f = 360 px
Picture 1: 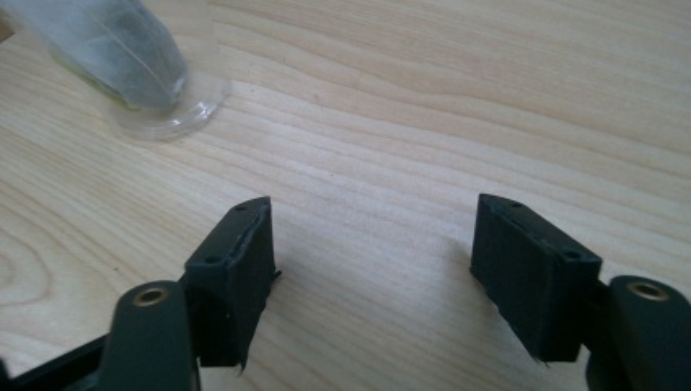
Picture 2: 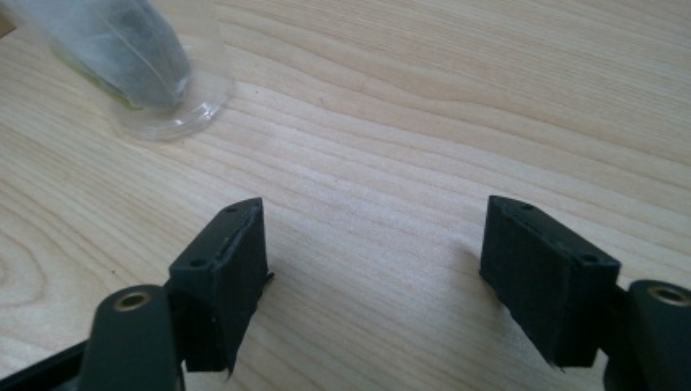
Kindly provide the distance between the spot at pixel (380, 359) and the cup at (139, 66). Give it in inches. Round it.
4
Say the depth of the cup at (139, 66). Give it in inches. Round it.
4
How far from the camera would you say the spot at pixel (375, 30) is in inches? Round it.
6
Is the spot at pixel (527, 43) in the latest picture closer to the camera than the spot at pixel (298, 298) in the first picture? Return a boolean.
False
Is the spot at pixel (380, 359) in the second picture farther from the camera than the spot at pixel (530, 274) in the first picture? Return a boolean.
True
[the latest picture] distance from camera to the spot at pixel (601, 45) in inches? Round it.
6
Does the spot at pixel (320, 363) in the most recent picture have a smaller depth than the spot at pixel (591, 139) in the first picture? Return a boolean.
True
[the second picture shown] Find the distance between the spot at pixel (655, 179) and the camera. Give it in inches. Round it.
5
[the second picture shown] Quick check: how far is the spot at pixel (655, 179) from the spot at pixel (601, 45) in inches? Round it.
3
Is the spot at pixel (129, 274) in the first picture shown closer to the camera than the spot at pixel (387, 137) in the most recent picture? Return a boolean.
True
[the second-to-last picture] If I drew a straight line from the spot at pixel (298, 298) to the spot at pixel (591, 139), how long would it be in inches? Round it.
5
